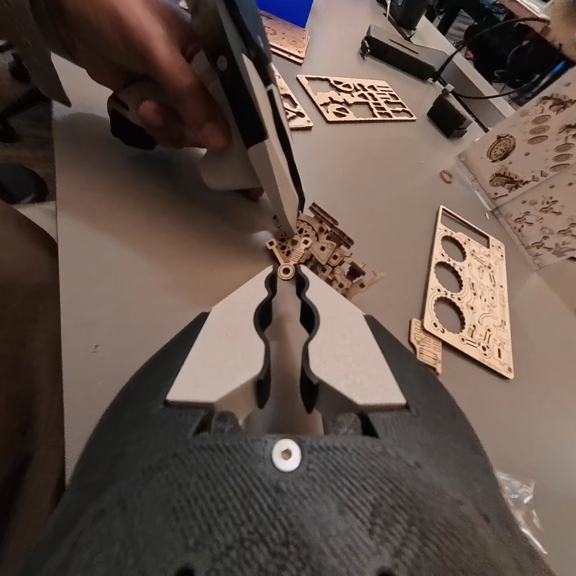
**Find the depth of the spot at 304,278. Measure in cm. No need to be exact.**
12 centimetres

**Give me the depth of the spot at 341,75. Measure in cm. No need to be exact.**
35 centimetres

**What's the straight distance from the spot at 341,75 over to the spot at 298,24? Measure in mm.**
111 millimetres

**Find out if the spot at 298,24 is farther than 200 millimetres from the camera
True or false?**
true

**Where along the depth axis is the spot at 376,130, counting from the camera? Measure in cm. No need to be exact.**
32 centimetres

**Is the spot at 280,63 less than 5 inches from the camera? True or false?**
false

